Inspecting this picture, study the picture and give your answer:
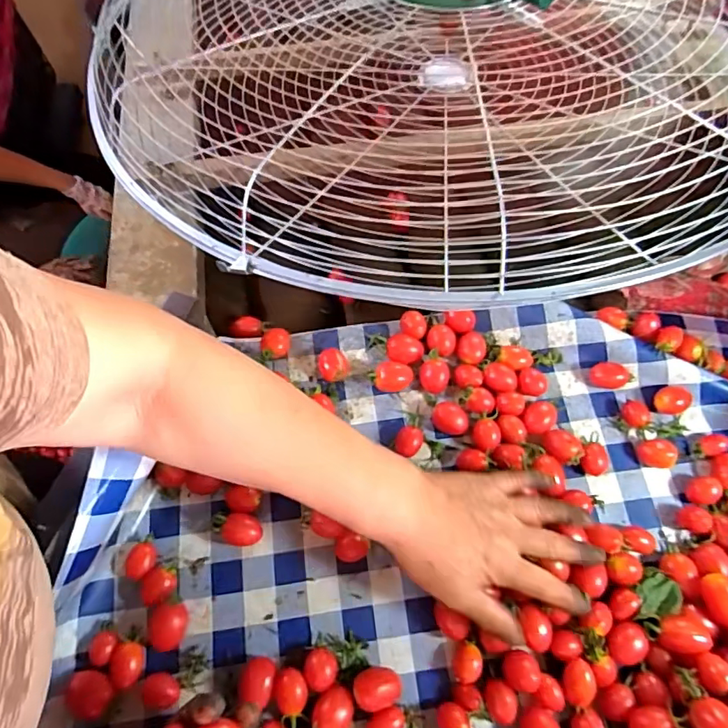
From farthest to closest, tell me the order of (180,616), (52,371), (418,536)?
(180,616) > (418,536) > (52,371)

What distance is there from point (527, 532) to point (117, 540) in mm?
316

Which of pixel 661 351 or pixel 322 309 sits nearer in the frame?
pixel 661 351

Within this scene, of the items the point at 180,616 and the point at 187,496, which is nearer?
the point at 180,616

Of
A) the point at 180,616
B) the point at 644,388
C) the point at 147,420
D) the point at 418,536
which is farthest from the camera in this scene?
the point at 644,388

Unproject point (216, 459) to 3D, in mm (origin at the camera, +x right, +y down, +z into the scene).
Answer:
(-87, 57, 312)

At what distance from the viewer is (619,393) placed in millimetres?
485

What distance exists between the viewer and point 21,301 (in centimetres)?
20.4

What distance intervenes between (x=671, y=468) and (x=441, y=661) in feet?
0.845

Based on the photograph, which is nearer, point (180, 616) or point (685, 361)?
point (180, 616)

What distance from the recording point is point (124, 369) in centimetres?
25.2

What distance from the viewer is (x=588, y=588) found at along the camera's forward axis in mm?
404

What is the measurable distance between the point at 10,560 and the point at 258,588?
23.0 centimetres

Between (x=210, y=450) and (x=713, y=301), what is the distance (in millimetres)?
420

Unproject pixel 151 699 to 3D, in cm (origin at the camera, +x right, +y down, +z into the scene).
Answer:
(-14.9, 23.5, 37.0)

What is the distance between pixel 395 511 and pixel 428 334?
0.637ft

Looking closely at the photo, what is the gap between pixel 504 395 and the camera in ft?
1.533

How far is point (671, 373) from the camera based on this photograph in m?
0.476

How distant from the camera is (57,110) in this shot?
1.656 meters

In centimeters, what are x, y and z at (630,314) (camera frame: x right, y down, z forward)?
(25.2, -4.7, 49.9)

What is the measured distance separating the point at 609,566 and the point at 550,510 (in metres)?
0.069

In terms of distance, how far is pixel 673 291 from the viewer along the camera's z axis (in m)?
0.459

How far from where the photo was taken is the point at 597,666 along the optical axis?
0.379 m
